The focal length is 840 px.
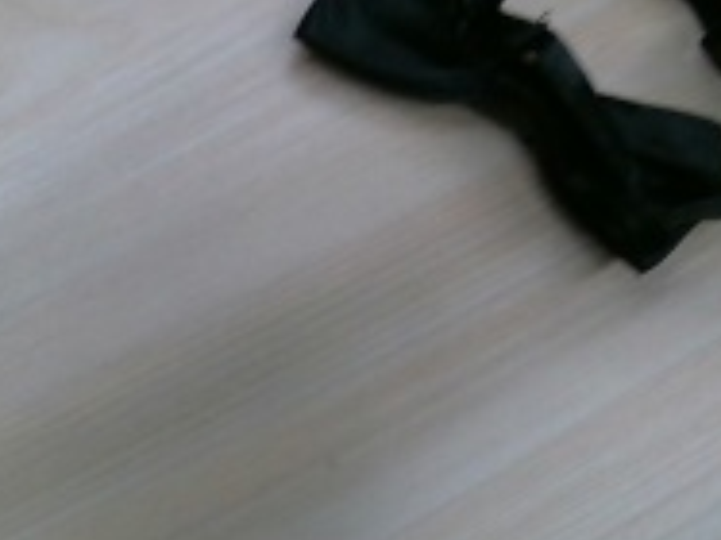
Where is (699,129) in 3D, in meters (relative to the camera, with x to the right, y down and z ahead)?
(0.078, -0.033, 0.198)

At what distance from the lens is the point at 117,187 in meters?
0.18

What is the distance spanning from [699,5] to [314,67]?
101mm

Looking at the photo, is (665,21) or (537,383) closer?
(537,383)

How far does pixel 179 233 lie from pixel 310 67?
0.05m

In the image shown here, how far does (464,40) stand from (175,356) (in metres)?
0.09

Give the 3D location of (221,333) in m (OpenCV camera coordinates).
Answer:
(-0.030, 0.013, 0.178)

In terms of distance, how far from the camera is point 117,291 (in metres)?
0.18

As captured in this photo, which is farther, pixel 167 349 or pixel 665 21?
pixel 665 21

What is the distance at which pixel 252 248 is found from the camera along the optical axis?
18.4 centimetres

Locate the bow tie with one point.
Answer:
(557, 86)

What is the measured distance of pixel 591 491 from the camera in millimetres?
185

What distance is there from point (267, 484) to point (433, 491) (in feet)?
0.11

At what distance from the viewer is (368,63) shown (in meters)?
0.19

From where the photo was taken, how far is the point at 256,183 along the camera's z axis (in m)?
0.19

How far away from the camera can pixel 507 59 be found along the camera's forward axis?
0.600 ft

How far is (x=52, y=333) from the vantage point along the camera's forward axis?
0.565ft

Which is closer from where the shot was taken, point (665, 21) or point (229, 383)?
point (229, 383)
